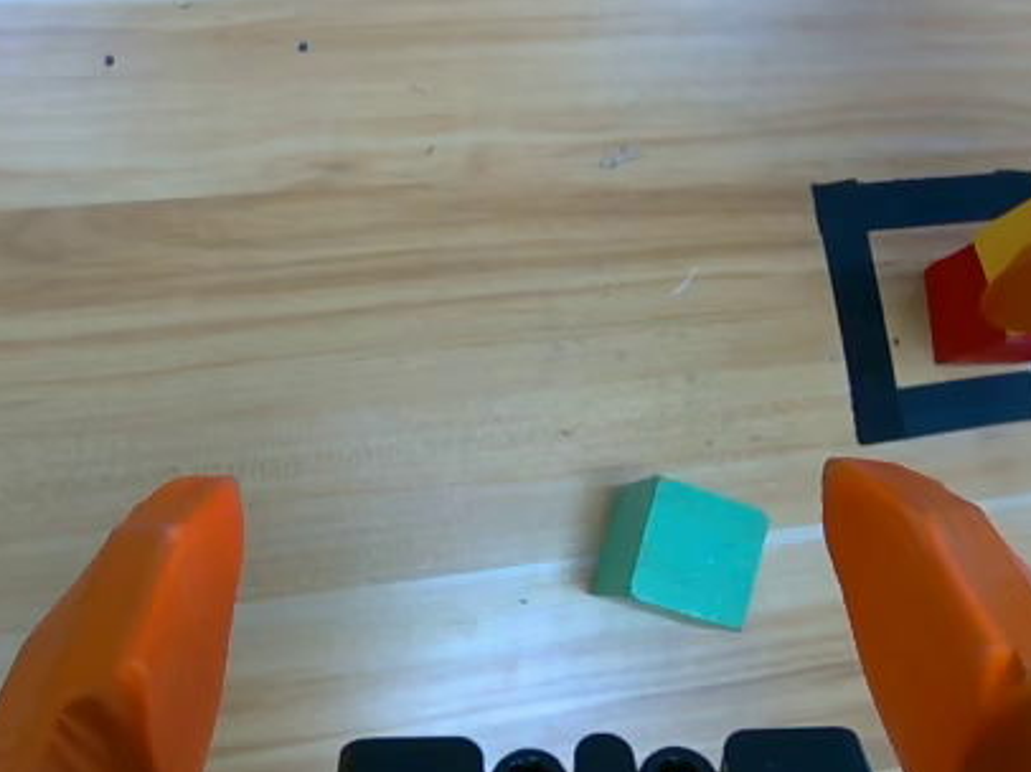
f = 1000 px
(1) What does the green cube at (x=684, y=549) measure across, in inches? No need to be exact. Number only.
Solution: 2
